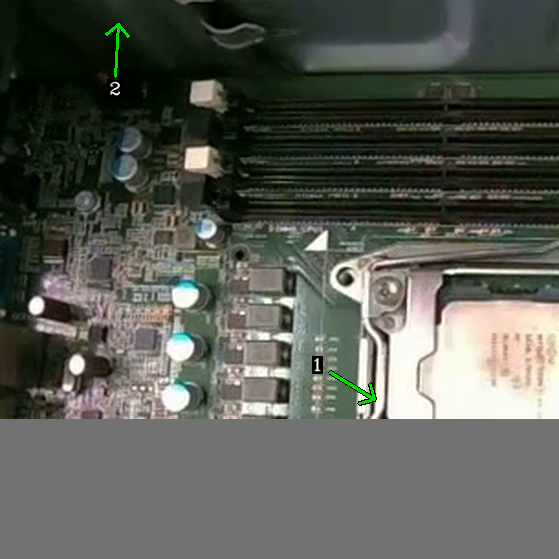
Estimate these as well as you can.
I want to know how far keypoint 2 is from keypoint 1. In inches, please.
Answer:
4.9 inches
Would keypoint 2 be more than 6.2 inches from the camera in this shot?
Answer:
Yes
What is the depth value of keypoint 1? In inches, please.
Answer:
7.6 inches
